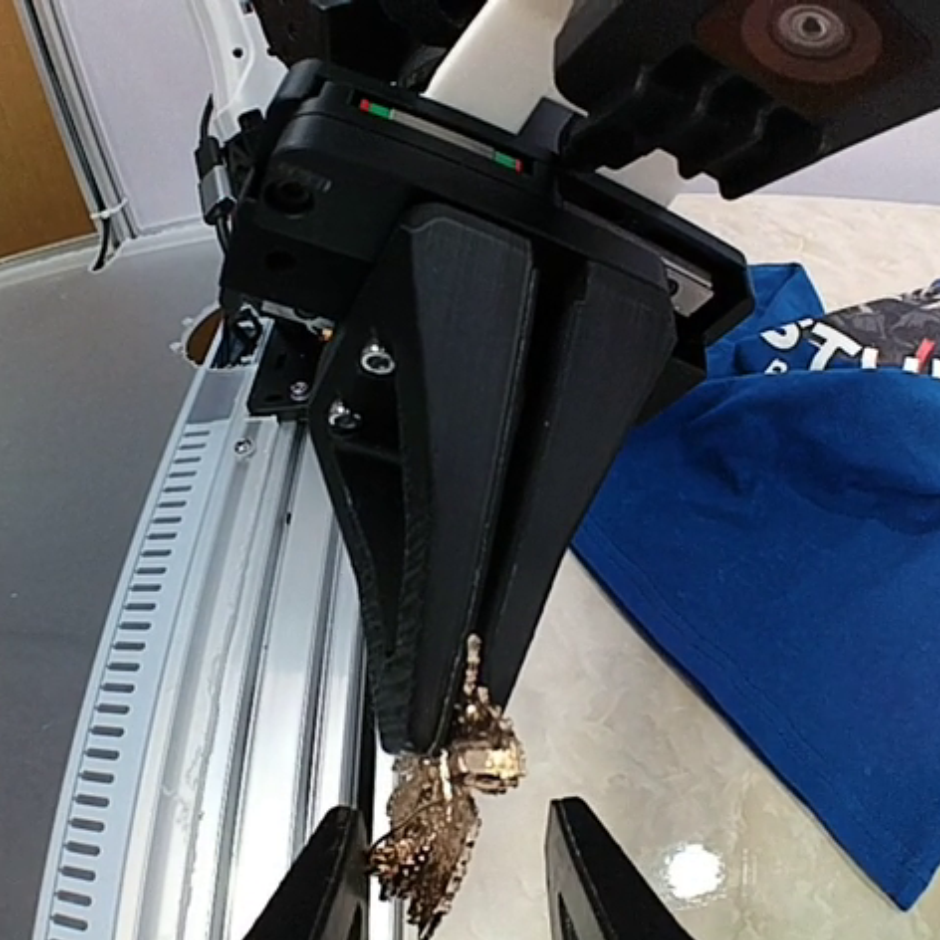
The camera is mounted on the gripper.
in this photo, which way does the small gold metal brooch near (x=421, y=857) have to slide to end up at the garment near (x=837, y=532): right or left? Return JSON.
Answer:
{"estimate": "right"}
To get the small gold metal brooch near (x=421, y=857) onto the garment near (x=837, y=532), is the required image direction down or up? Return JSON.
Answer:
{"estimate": "up"}
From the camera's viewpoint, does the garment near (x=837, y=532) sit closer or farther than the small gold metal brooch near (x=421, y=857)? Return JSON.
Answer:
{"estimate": "farther"}
